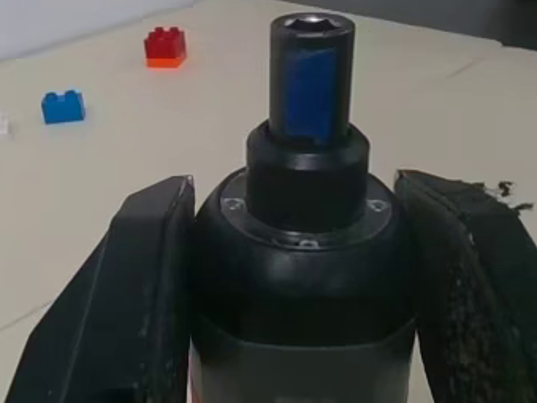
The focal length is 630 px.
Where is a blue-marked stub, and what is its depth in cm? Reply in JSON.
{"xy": [309, 67], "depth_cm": 7.4}
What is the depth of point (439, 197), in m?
0.080
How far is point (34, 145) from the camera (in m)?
0.447
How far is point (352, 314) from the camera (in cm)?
7.7
